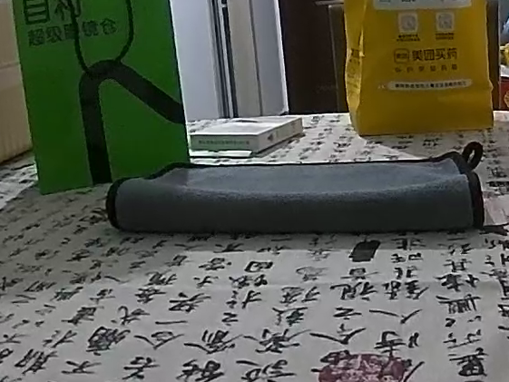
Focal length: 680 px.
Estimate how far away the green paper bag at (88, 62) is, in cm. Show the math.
Real size ≈ 16.7 cm
Edges: (22, 71), (175, 51)
Size in pixels = √((175 − 22)² + (71 − 51)²) = 154 px
Distance = focal length × real size ÷ size in pixels = 680 × 16.7 ÷ 154 = 73.7 cm
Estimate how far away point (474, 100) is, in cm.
80.5
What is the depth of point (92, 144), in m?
0.719
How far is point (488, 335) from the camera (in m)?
0.322
